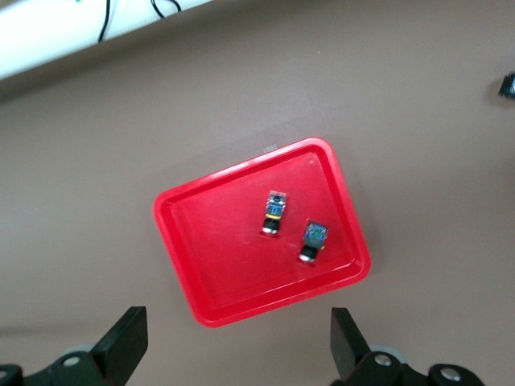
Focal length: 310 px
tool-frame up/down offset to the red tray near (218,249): down: 72 mm
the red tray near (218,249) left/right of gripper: left
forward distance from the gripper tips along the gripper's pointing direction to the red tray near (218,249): 407 mm
